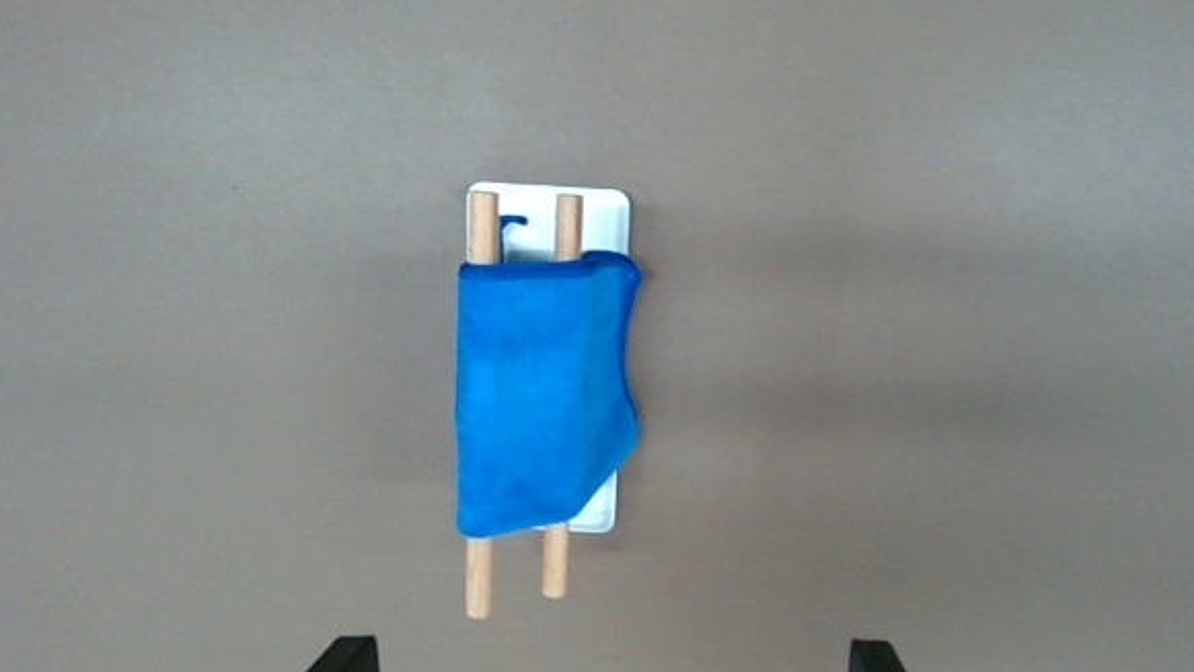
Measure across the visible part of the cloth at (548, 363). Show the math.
True size ~ 14.8 cm
Edge pixels: (548, 264), (548, 523)
Apparent size = 523 - 264 = 259 px
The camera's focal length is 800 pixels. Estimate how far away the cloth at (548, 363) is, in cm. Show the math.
Depth = focal length * true size / apparent size = 800 * 14.8 / 259 = 45.7 cm
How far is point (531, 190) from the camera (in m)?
0.52
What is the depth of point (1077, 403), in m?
0.57
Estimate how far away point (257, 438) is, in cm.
56.4
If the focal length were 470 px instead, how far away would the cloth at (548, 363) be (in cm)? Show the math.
Depth = focal length * true size / apparent size = 470 * 14.8 / 259 = 26.9 cm
